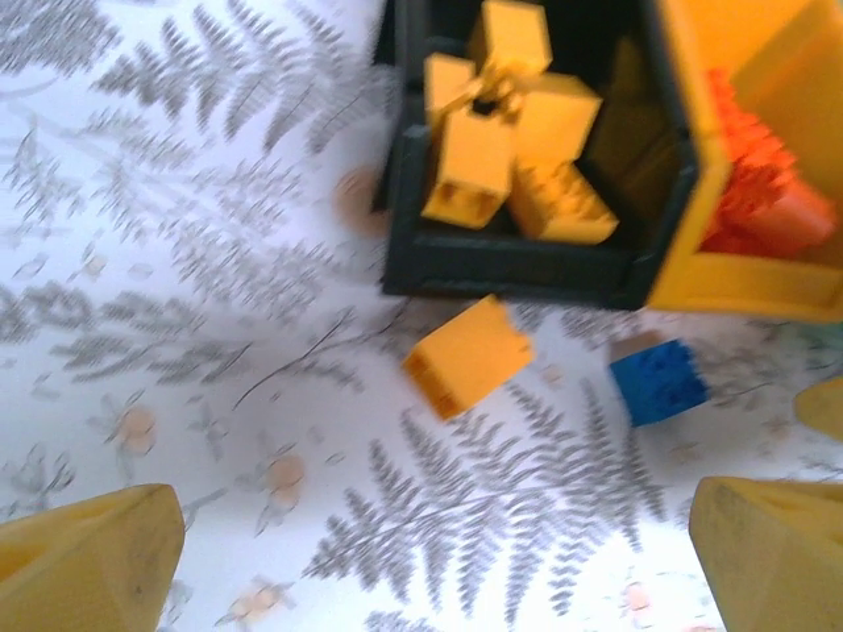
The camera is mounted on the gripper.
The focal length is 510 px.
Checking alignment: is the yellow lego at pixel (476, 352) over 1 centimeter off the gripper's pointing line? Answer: Yes
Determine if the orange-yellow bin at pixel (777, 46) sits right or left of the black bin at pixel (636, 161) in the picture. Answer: Right
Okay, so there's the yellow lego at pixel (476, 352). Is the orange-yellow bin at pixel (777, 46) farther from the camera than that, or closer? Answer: Farther
